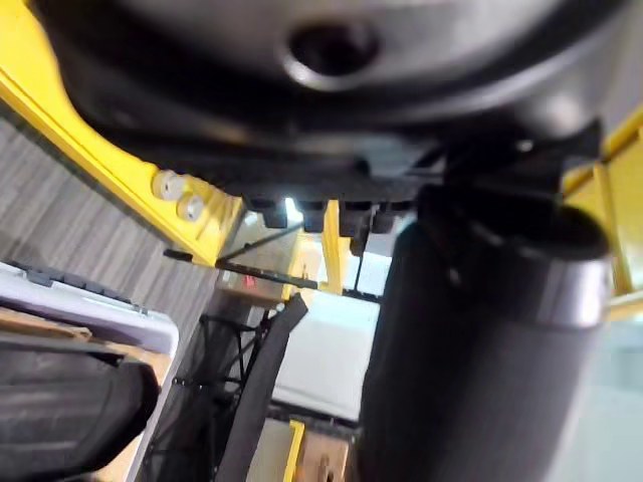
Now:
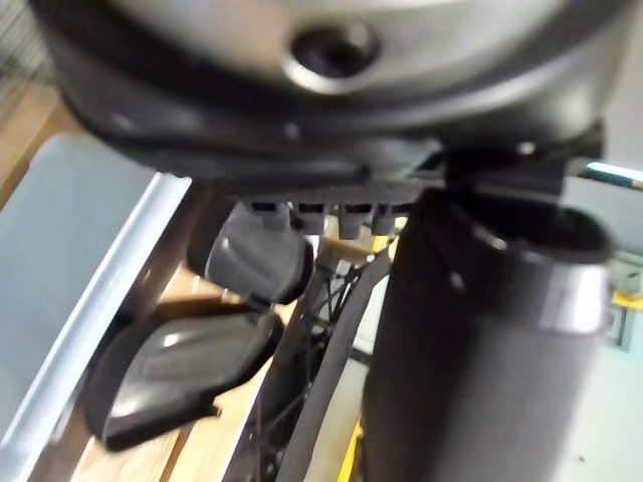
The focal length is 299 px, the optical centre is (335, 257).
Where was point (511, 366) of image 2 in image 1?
moved
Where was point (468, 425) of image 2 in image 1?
moved
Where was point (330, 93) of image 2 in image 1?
moved
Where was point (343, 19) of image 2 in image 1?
moved
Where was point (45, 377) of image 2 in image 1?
out of view
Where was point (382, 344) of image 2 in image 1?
on the gripper
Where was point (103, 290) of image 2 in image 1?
out of view
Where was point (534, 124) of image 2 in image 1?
on the gripper
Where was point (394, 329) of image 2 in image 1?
on the gripper
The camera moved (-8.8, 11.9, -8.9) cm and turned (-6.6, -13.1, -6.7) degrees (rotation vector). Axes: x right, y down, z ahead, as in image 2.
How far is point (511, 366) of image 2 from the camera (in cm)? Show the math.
Match in image 1: it moved, so can't triangulate
Depth by eye ≈ 4.6 cm
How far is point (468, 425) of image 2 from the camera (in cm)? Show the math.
Match in image 1: it moved, so can't triangulate
Depth by eye ≈ 5.1 cm
